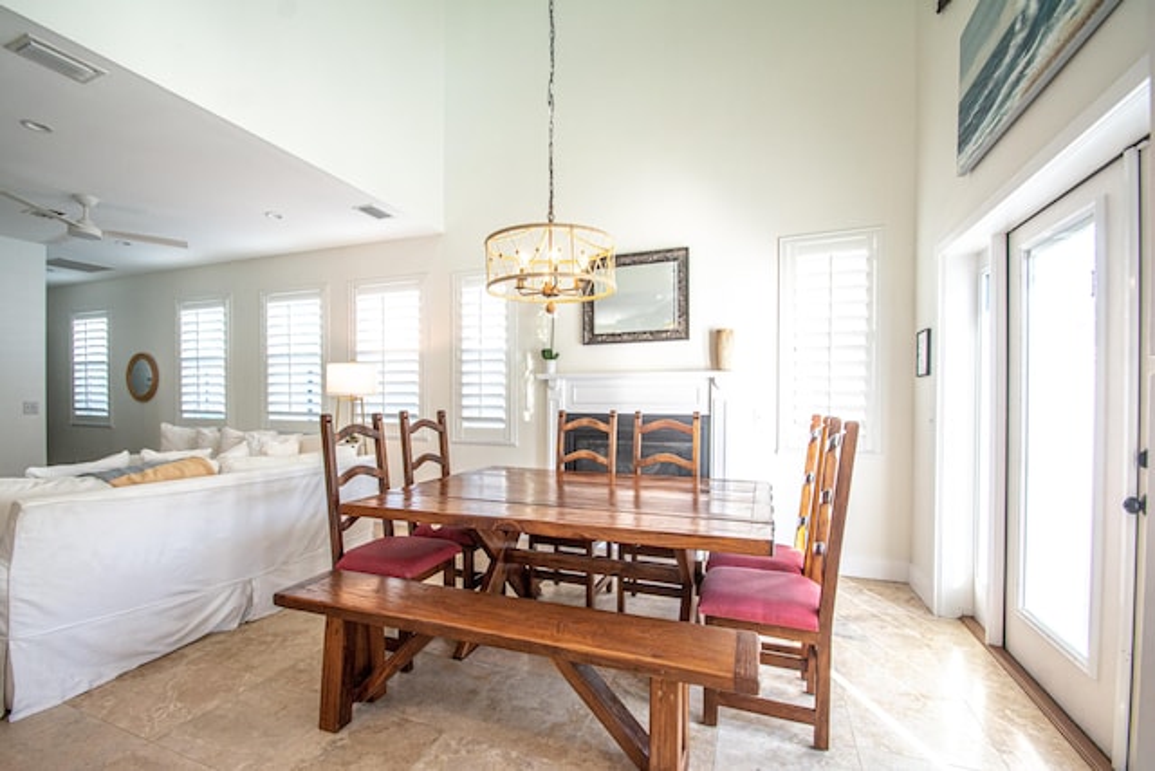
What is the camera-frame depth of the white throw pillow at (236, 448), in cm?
316.2
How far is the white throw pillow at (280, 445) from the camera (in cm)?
388.4
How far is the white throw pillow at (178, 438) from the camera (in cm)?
478.1
